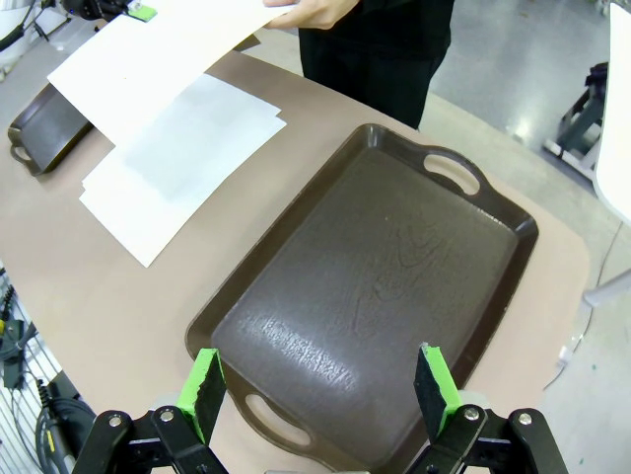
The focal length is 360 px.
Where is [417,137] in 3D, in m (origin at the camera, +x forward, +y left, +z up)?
(0.415, -0.134, 0.136)

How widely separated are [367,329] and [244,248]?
0.163m

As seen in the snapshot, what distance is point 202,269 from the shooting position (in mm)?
398

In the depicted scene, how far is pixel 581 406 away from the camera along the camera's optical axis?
2.978 feet

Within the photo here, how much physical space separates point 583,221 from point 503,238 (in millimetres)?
1204

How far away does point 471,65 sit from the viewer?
5.082 feet

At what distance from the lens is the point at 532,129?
1.352m

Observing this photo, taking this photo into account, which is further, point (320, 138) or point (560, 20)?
point (560, 20)

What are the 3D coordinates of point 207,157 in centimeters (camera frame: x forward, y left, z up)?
(45.7, 13.5, 12.2)

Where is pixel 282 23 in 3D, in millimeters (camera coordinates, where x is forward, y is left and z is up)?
(322, 27, 233)

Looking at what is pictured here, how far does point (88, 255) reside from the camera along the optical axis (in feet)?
1.387

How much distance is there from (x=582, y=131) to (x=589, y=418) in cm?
115.1

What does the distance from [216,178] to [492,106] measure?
150.7 cm

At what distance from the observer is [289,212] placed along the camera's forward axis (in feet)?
1.286

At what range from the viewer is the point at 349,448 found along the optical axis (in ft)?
1.008

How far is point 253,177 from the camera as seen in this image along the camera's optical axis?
436 mm

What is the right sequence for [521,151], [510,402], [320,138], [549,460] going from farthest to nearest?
[521,151]
[320,138]
[510,402]
[549,460]

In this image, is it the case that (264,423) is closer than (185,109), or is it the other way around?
(264,423)

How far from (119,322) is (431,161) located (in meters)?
0.421

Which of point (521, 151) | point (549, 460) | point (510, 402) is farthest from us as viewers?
point (521, 151)

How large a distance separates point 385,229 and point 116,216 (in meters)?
0.350

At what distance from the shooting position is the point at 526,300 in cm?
35.5
